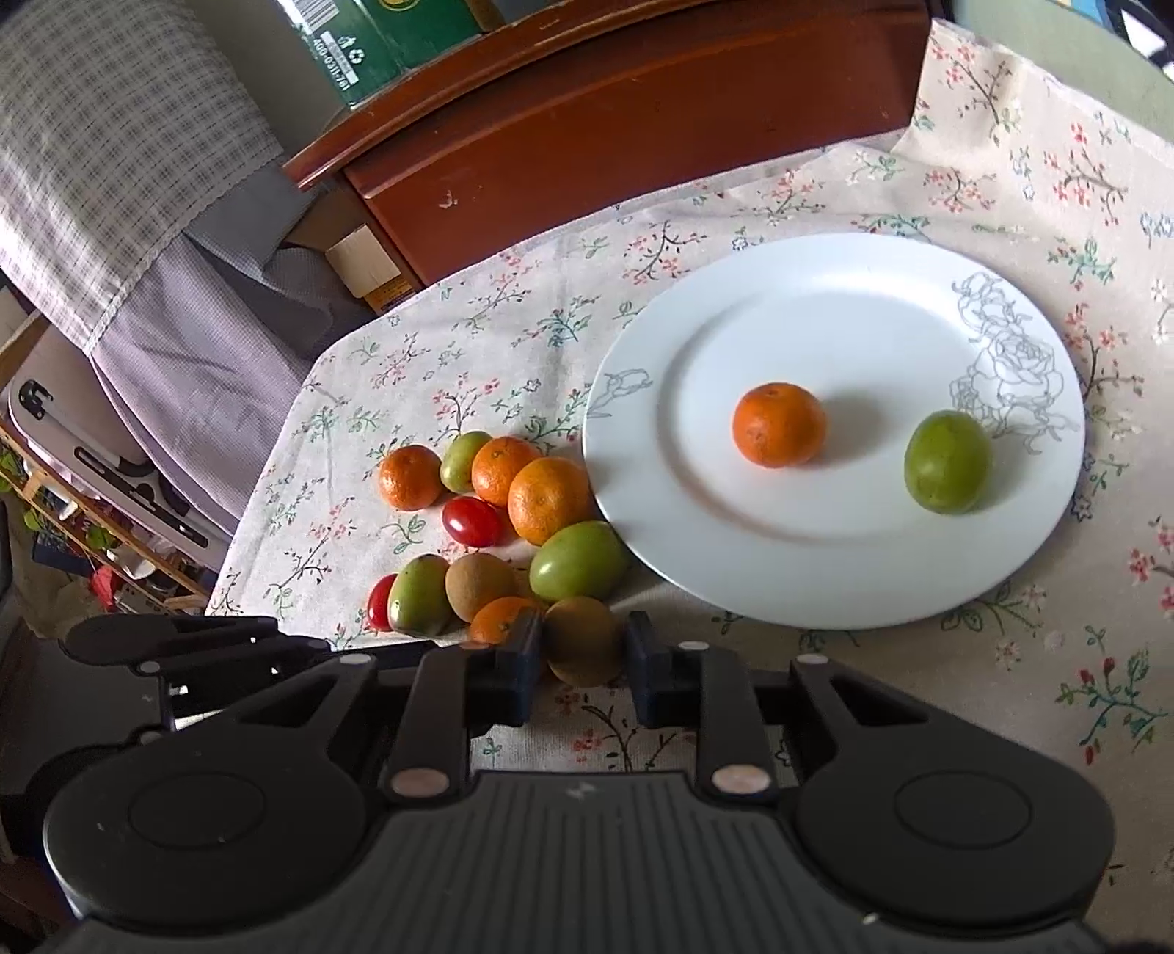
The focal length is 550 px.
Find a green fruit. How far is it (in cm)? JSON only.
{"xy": [947, 455], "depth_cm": 13.3}
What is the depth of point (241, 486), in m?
0.593
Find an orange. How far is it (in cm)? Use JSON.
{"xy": [780, 422], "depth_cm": 17.1}
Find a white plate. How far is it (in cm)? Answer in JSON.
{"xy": [894, 332], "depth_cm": 19.7}
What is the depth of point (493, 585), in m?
0.193
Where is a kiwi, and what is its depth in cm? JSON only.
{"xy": [478, 577], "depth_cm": 19.5}
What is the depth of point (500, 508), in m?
0.232
